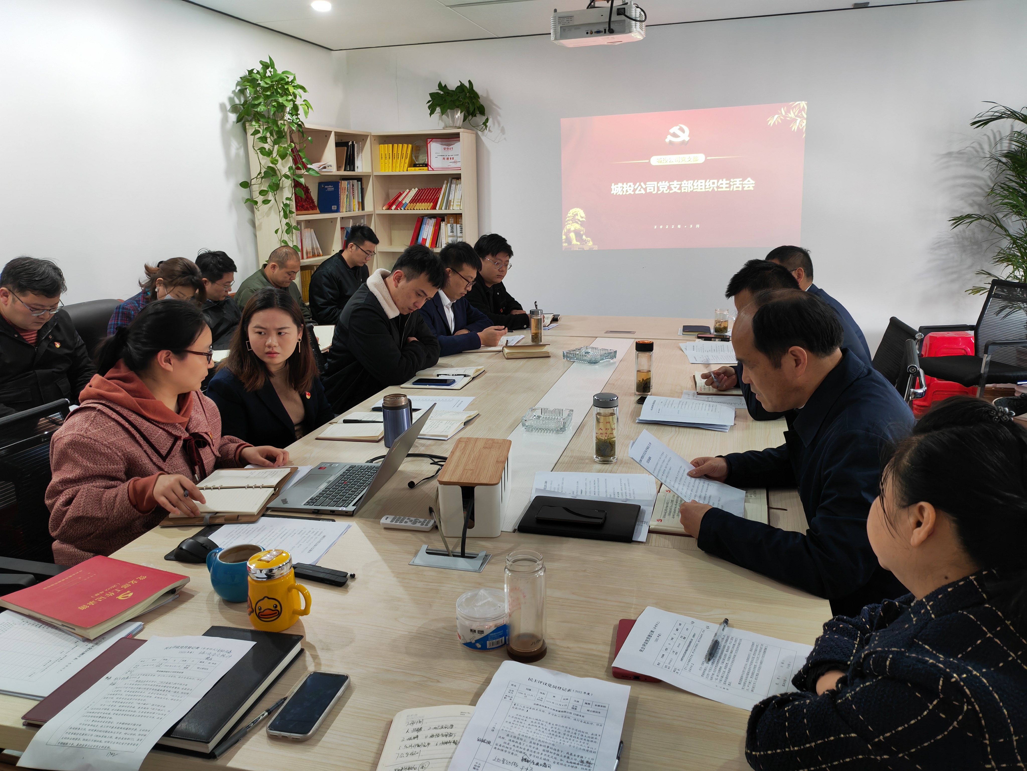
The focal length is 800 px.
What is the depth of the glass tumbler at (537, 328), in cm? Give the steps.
Edge pixels: (535, 307), (537, 344)
Actual size ≈ 18.6 cm
Size in pixels = sqrt((537 - 535)^2 + (344 - 307)^2) = 37 px
Distance = focal length * actual size / size in pixels = 800 * 18.6 / 37 = 402.2 cm
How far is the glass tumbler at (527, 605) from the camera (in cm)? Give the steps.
Edge pixels: (525, 550), (525, 661)
Actual size ≈ 18.6 cm
Size in pixels = 661 - 550 = 111 px
Distance = focal length * actual size / size in pixels = 800 * 18.6 / 111 = 134.1 cm
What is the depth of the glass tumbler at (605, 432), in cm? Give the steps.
Edge pixels: (605, 392), (605, 463)
Actual size ≈ 19.9 cm
Size in pixels = 463 - 392 = 71 px
Distance = focal length * actual size / size in pixels = 800 * 19.9 / 71 = 224.2 cm
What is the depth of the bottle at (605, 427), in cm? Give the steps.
Edge pixels: (605, 392), (605, 463)
Actual size ≈ 19.9 cm
Size in pixels = 463 - 392 = 71 px
Distance = focal length * actual size / size in pixels = 800 * 19.9 / 71 = 224.2 cm
